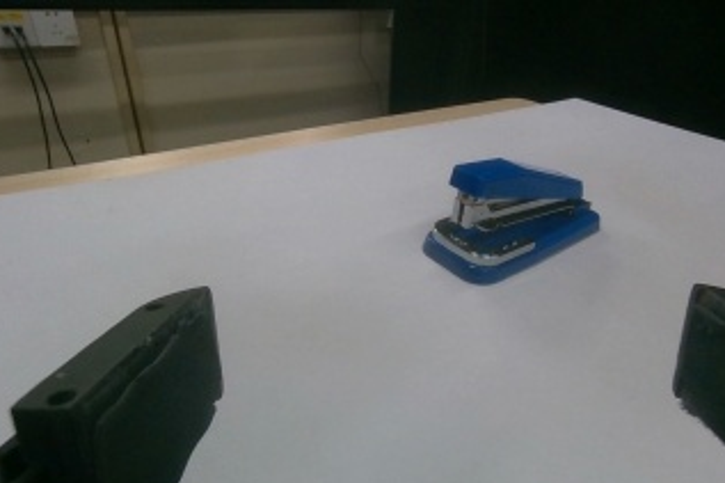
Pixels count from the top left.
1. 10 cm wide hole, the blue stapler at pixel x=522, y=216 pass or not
yes
